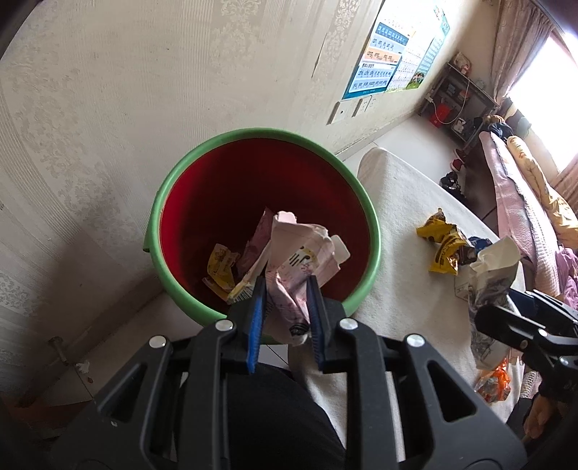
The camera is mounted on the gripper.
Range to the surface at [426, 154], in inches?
55.0 inches
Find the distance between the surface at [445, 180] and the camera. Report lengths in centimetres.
120.1 centimetres
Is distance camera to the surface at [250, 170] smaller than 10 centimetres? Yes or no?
no
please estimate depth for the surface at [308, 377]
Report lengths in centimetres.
16.9 centimetres
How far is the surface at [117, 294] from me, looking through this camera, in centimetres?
41.4 centimetres
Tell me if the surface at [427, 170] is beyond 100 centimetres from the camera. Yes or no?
yes
